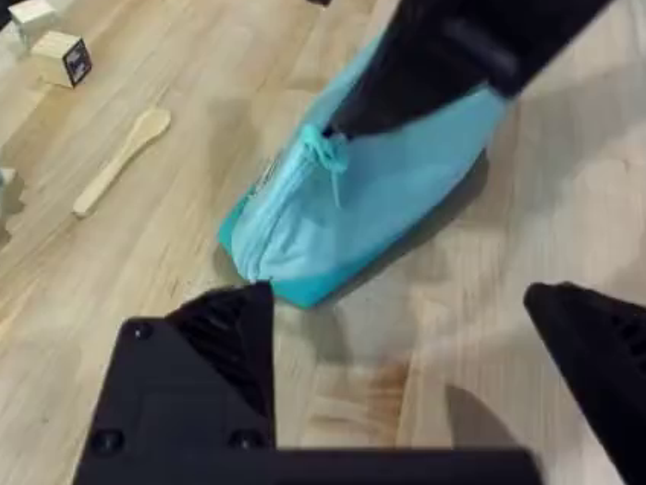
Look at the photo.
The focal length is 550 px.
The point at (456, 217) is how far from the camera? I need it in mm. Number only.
376
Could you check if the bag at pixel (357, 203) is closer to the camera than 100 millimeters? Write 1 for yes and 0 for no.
0
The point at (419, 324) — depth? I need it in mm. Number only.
328
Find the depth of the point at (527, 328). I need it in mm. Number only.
329
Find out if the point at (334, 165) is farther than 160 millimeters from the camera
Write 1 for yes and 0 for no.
1
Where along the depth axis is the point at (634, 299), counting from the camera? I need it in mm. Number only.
345
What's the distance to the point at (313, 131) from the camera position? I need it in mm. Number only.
264
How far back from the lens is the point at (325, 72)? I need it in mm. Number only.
461
